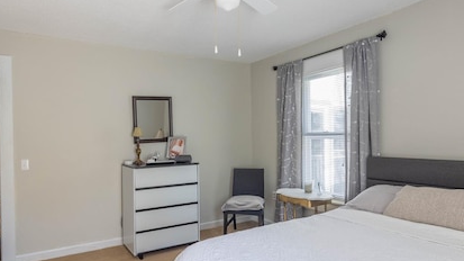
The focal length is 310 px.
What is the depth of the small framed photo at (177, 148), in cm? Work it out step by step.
Opposite edges: (174, 136), (174, 158)
Real size ≈ 28.9 cm
Size in the image = 158 - 136 = 22 px
Distance = focal length · real size / size in the image = 310 · 28.9 / 22 = 407.2 cm
